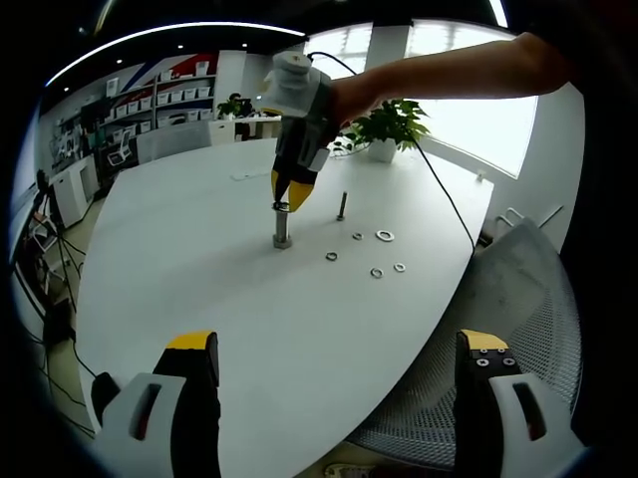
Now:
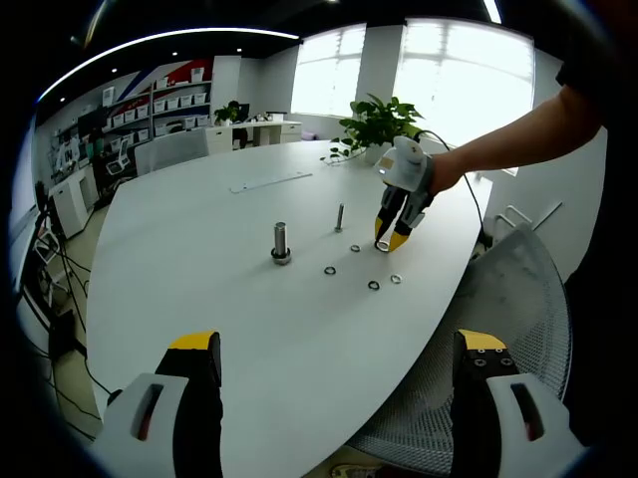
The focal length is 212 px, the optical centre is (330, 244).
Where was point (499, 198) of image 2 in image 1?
[500, 200]
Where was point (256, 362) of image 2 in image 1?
[251, 348]
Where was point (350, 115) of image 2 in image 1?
hidden
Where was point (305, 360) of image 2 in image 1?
[304, 347]
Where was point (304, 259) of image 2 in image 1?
[305, 244]
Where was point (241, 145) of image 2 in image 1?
[243, 139]
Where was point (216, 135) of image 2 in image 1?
[219, 129]
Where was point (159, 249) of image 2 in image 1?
[156, 232]
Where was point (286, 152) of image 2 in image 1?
hidden
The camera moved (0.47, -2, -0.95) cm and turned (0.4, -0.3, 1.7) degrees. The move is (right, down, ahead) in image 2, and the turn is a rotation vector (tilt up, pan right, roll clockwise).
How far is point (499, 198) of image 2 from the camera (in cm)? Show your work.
Match in image 1: (500, 200)
Lens distortion: too large to triangulate
Depth by eye: about 186.1 cm
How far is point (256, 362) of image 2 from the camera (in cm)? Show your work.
Match in image 1: (251, 348)
Lens distortion: too large to triangulate
Depth by eye: about 19.4 cm
